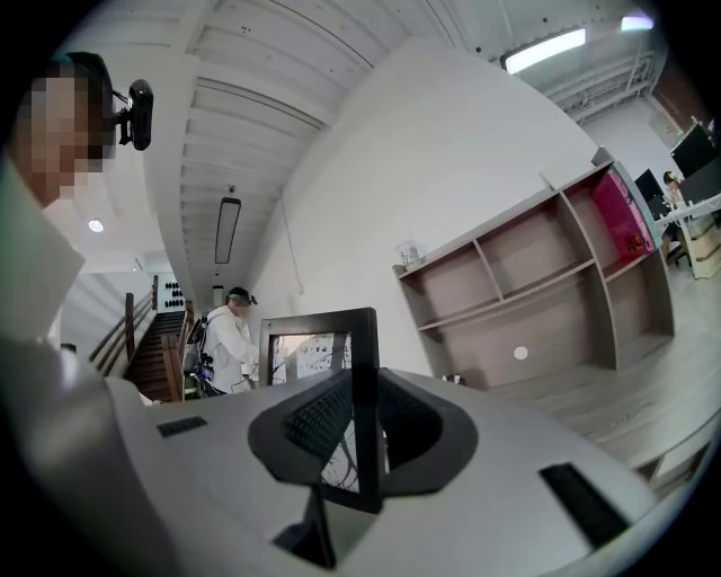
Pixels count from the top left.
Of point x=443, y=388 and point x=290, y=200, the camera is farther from point x=290, y=200.
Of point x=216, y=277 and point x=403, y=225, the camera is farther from point x=216, y=277.
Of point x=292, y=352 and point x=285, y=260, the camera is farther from point x=285, y=260.
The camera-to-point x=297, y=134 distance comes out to 4.1 ft.
